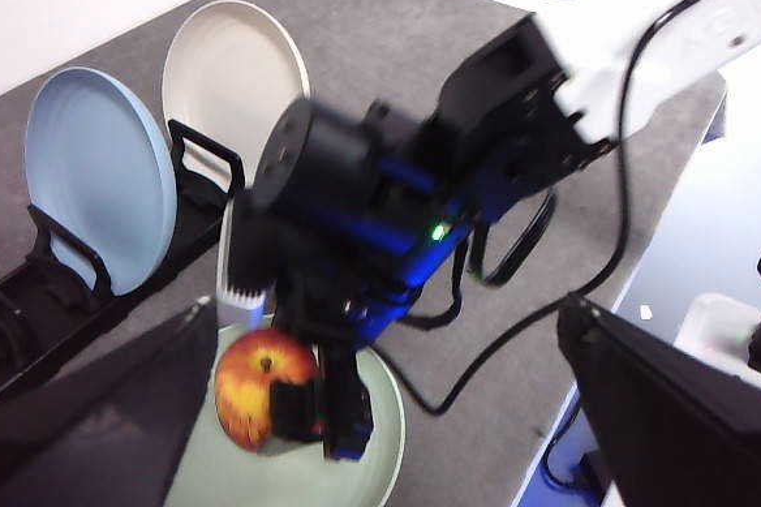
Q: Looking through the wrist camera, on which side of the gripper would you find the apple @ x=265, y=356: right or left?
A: left
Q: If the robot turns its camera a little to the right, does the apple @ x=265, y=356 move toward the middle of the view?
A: no
